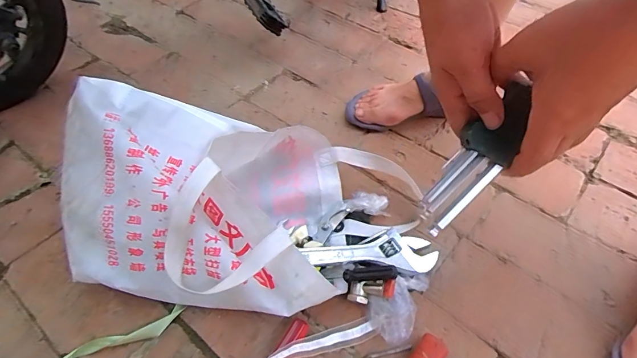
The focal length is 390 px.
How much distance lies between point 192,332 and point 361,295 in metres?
0.220

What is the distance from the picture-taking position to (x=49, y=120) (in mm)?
797

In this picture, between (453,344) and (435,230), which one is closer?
(435,230)

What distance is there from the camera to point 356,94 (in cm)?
75.6

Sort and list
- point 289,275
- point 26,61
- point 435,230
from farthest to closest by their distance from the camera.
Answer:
point 26,61, point 289,275, point 435,230

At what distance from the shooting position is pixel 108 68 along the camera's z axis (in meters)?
0.881

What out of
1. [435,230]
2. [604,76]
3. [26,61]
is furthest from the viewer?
[26,61]

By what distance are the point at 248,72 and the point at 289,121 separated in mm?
180

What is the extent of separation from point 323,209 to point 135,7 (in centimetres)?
84.8

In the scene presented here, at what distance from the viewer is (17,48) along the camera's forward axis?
0.697 meters

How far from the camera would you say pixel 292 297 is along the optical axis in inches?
17.98

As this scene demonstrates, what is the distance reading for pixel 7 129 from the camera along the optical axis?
768 millimetres

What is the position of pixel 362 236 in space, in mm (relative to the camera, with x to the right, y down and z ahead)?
(62, 81, 546)

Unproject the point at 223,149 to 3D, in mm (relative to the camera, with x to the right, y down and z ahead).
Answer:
(-120, -38, 491)

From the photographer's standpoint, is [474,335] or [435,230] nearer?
[435,230]

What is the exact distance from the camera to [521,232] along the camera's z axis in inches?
23.04

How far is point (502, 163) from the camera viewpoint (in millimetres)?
311

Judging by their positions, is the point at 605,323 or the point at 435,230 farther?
the point at 605,323

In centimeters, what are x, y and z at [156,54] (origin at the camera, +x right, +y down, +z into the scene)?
(-37.8, -29.1, 91.2)

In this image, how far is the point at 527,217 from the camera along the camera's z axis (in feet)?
1.979

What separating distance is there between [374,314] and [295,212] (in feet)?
0.579

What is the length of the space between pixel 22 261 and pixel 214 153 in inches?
13.96

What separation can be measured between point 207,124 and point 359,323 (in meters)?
0.341
